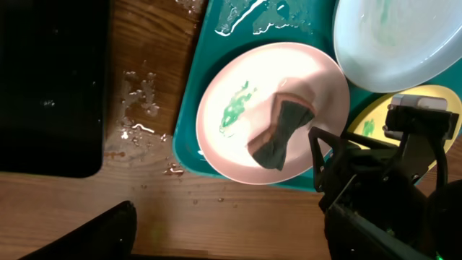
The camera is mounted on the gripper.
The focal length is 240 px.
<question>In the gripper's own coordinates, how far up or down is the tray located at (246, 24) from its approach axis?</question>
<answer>Up by 6.4 centimeters.</answer>
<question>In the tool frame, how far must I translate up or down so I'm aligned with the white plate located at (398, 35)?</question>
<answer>Up by 5.3 centimeters.</answer>
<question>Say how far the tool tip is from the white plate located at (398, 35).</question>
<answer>29.0 centimeters.</answer>
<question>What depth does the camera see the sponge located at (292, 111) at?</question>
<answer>26.6 centimeters.</answer>
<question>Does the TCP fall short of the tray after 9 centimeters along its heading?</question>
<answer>Yes.</answer>
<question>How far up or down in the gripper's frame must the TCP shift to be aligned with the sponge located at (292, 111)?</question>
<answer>Down by 2.5 centimeters.</answer>
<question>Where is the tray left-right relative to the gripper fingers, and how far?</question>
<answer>Right by 1.5 centimeters.</answer>
